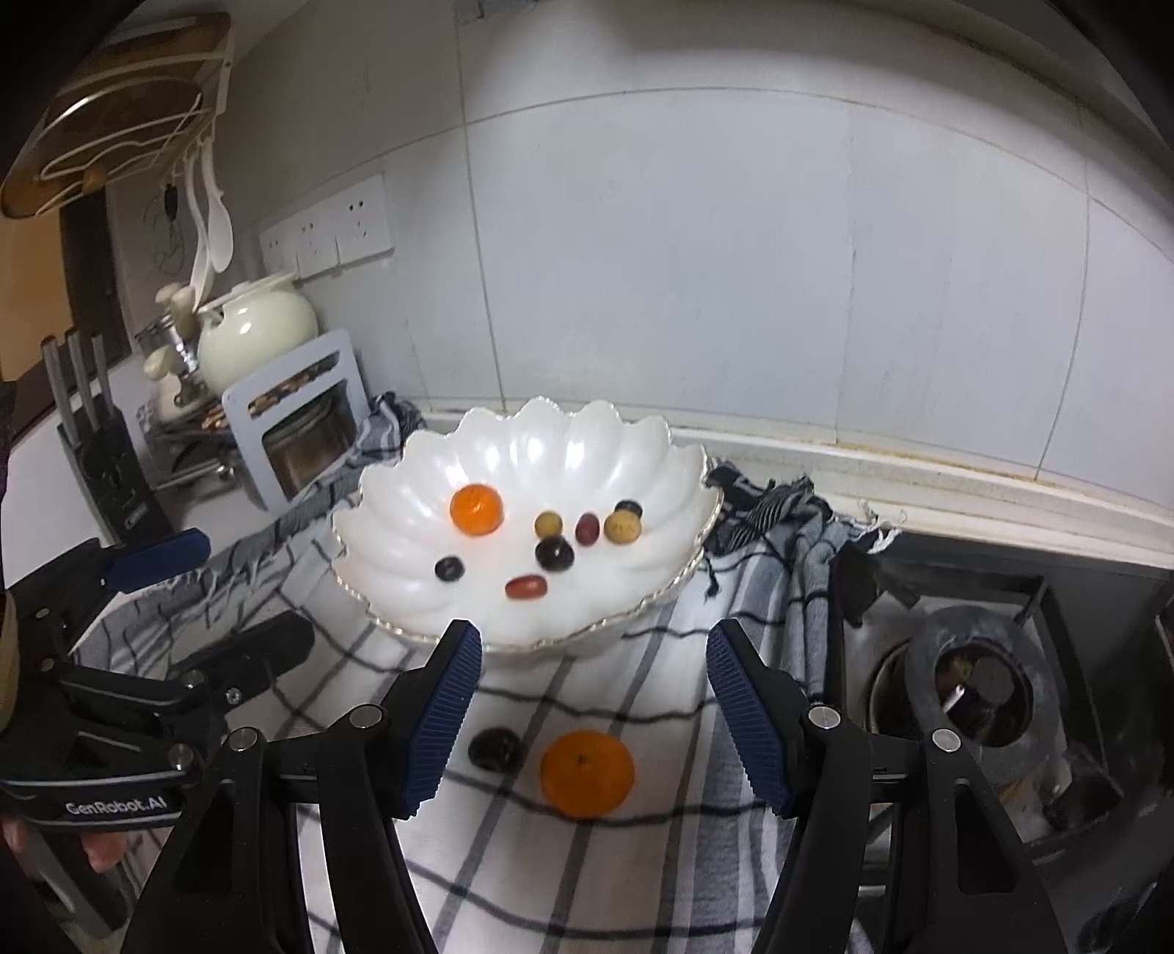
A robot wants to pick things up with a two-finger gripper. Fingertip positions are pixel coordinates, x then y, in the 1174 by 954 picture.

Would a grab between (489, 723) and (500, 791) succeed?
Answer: Yes

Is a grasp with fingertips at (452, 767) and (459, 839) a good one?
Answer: No

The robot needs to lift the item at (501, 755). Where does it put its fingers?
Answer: [[494, 790], [501, 720]]

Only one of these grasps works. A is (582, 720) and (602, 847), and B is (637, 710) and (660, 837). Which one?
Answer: A

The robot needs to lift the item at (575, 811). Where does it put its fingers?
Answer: [[523, 796], [652, 762]]

